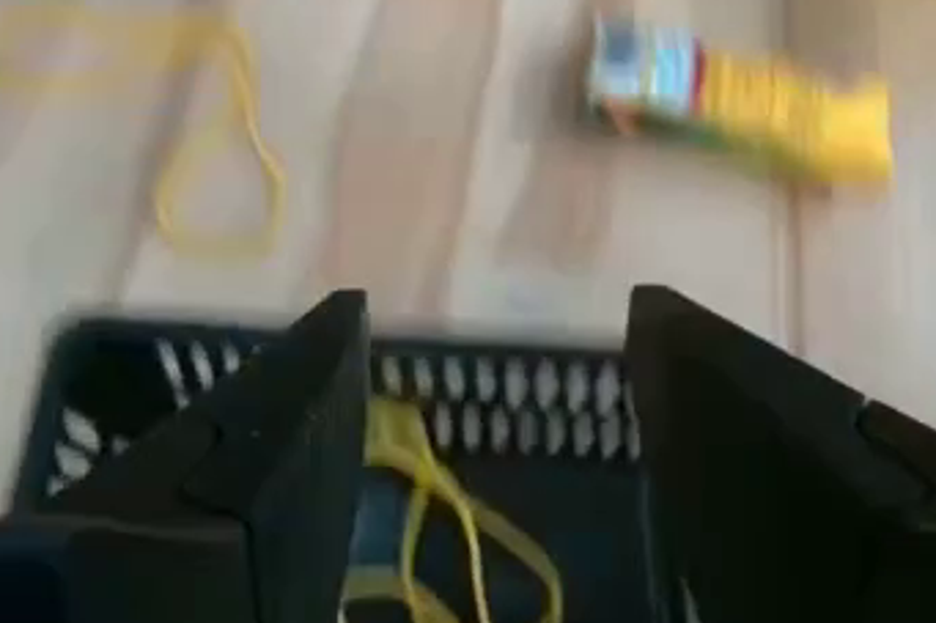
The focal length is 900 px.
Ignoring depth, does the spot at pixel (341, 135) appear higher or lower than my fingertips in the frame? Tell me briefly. The spot at pixel (341, 135) is higher in the frame.
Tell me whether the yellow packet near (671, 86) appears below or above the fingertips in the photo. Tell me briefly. In the photo, the yellow packet near (671, 86) is above the fingertips.
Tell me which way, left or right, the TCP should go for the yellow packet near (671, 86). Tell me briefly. For the yellow packet near (671, 86), it's right.
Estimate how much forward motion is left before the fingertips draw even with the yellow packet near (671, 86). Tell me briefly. Still 165mm.
